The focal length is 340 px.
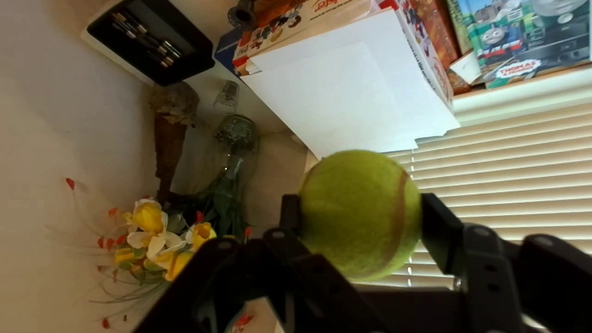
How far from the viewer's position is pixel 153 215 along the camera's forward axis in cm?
62.3

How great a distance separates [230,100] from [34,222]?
43.7 centimetres

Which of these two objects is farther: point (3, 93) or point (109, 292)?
point (109, 292)

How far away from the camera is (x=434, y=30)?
19.24 inches

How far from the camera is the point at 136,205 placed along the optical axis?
660 millimetres

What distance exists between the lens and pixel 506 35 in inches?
18.44

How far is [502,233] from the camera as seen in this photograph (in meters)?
0.519

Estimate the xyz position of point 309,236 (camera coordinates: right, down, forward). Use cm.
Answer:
(0.5, 2.9, 14.7)

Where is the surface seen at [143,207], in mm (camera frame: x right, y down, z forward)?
(-289, 72, 632)

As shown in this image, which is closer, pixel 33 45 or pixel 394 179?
pixel 394 179

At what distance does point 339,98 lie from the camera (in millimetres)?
569

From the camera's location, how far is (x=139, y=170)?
2.541 feet

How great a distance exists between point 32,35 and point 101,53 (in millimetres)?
124

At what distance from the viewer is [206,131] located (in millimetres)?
919

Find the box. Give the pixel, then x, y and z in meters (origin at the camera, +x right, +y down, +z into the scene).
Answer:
(196,57), at (-0.202, -0.222, 0.676)

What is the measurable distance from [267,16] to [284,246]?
1.677ft

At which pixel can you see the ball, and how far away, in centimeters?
(365, 204), 14.1 centimeters

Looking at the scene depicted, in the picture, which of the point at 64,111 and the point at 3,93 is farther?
the point at 64,111

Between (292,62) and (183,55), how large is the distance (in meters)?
0.293
